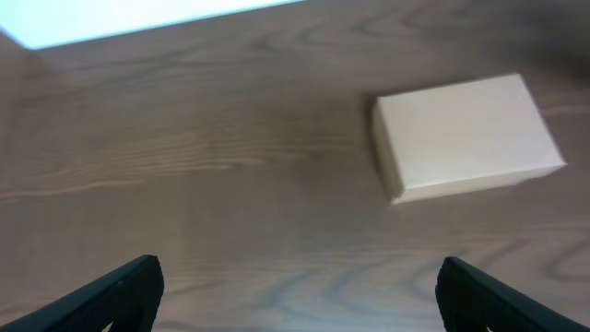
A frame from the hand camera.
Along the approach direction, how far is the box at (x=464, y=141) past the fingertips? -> 0.283 m
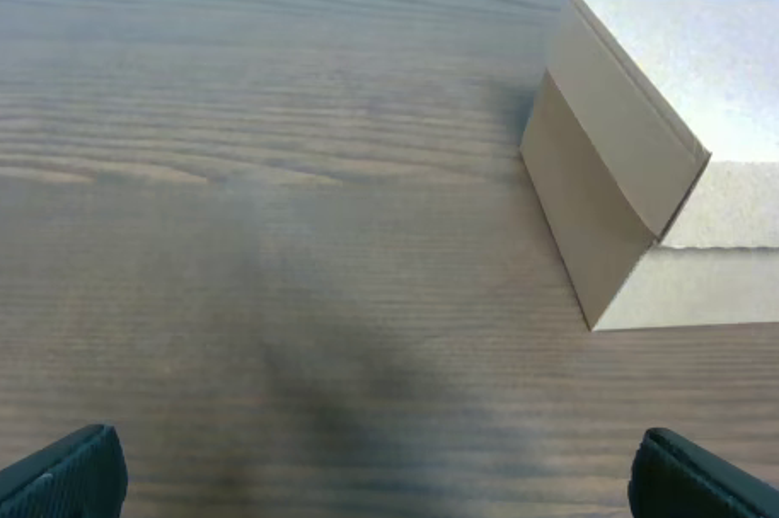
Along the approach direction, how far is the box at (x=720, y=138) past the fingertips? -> 0.112 m
